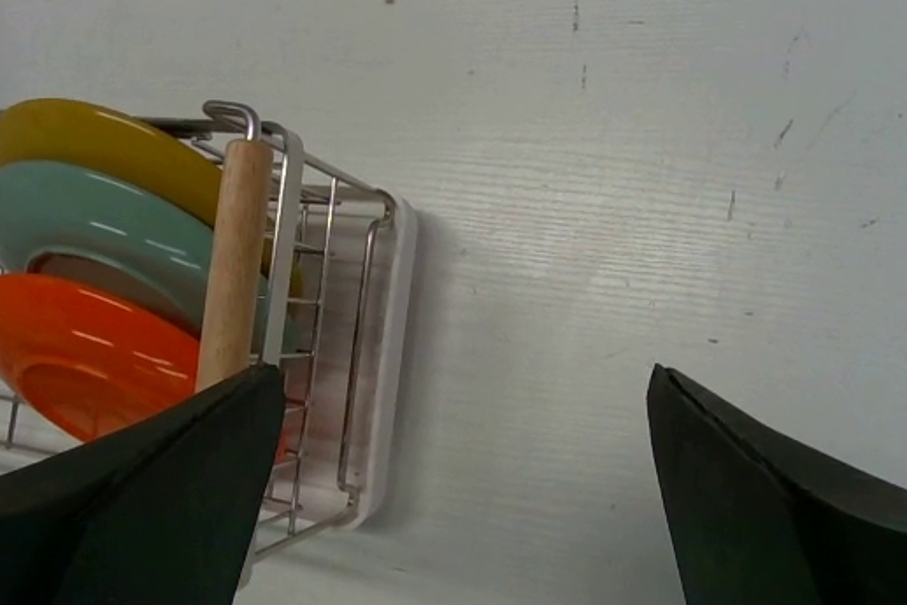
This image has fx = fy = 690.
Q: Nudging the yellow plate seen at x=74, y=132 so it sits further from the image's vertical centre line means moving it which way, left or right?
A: left
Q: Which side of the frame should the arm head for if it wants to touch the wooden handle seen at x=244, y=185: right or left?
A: left
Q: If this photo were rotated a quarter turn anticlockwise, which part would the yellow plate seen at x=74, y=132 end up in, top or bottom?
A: bottom
